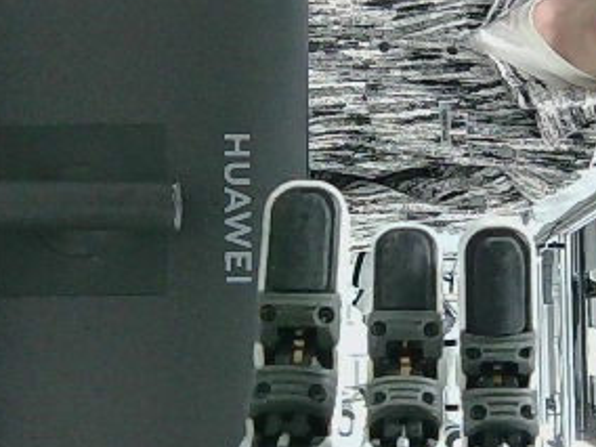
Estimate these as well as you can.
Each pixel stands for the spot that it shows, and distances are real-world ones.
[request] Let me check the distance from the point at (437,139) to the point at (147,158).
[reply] Looks like 82.3 centimetres.
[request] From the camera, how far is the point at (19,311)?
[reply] Approximately 71.5 centimetres.
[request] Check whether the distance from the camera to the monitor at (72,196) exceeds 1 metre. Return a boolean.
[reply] false
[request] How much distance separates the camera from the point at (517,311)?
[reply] About 22.2 centimetres from the camera.
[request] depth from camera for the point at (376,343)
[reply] Its depth is about 24.4 centimetres.
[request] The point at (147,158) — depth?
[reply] Maybe 70.9 centimetres.
